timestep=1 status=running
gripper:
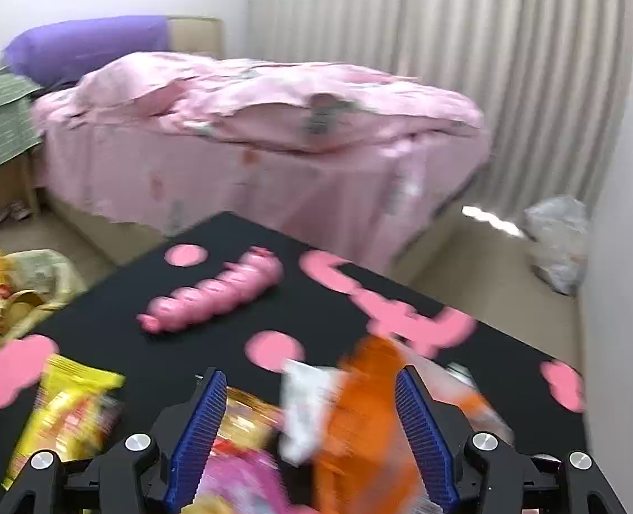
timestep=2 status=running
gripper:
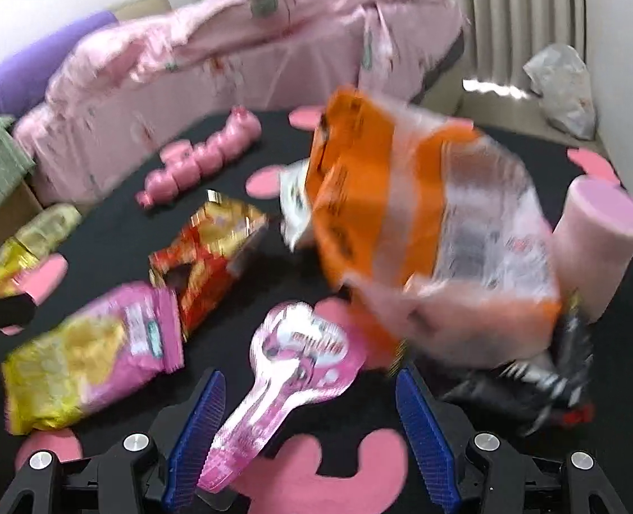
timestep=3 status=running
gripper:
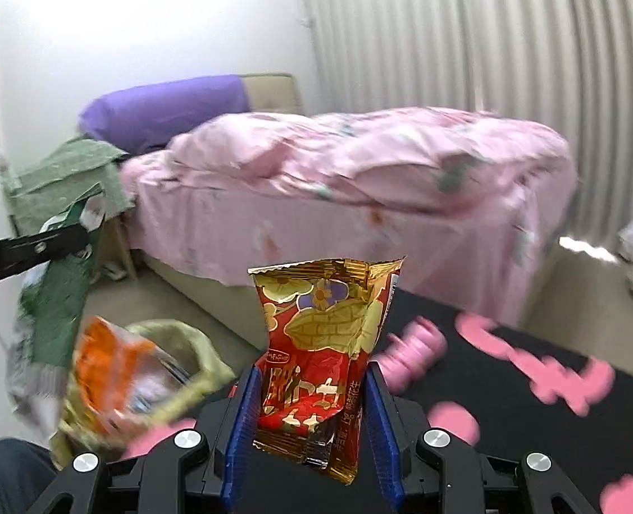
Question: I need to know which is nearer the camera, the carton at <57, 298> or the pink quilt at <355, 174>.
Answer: The carton

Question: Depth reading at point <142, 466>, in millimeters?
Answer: ~66 mm

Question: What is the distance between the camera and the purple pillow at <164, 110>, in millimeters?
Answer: ~1848 mm

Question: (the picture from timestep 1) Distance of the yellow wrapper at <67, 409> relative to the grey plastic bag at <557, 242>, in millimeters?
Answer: ~1793 mm

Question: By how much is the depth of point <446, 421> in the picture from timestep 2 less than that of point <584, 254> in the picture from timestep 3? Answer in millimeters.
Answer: 1541 mm

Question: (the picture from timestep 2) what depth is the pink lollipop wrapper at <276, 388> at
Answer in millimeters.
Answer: ~135 mm

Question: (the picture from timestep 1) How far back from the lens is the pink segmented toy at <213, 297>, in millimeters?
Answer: ~302 mm

